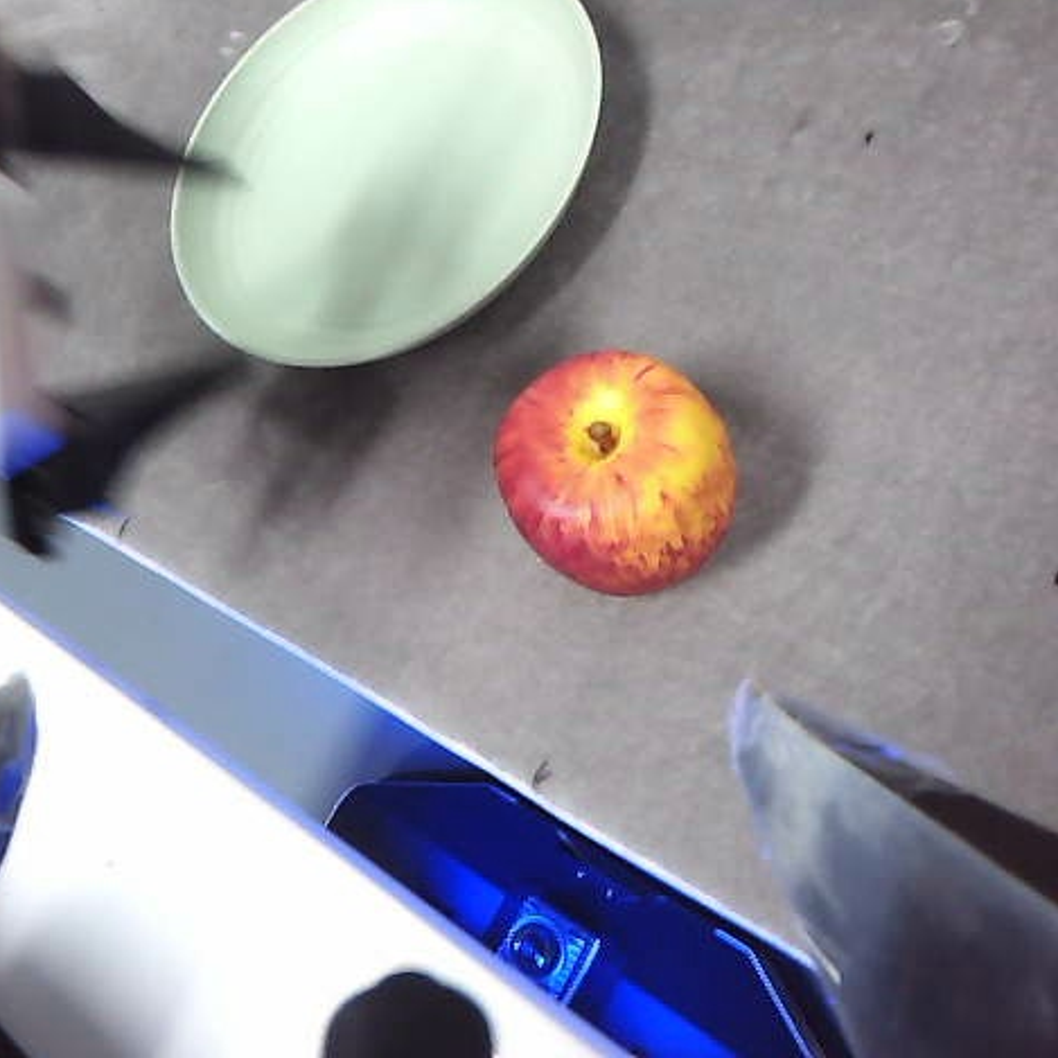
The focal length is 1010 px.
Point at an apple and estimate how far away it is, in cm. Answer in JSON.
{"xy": [616, 474], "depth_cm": 28.9}
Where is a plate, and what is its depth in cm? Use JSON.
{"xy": [386, 165], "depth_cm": 45.1}
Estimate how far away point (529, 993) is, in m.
0.321
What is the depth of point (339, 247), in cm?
44.7
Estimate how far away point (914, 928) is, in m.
0.097
